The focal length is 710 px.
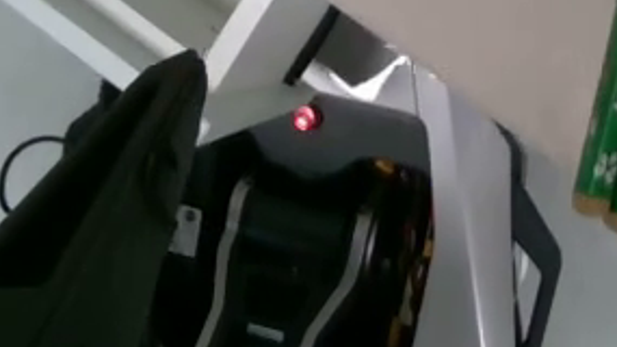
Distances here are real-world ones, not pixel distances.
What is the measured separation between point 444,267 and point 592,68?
23.81 inches

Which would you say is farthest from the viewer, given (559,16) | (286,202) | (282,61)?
(286,202)

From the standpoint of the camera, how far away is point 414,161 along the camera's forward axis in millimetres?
743

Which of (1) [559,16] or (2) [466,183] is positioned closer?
(1) [559,16]

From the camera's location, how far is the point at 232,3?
2.028ft

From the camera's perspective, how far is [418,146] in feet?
2.407

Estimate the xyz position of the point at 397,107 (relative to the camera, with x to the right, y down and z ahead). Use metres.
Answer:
(0.092, -0.067, 0.722)

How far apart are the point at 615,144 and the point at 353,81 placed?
60.6cm

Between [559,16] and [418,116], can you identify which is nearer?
[559,16]

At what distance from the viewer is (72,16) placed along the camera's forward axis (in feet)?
1.575

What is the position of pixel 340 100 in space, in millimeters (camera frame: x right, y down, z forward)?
(35, -75, 735)

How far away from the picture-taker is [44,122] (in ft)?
3.730

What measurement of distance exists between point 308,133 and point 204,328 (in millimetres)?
250

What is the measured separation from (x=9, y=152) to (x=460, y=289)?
0.763 m

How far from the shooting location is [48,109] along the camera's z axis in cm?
112.8

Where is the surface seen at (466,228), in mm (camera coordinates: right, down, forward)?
(161, 57, 718)

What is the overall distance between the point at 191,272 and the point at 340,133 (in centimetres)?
25.4

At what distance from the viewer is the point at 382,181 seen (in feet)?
2.726

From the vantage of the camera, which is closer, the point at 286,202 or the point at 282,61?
the point at 282,61

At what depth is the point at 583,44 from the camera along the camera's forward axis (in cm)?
14.8

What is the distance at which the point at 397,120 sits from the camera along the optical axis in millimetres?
727

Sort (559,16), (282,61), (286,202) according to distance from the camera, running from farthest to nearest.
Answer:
(286,202) > (282,61) > (559,16)

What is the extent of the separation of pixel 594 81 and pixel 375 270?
690 mm
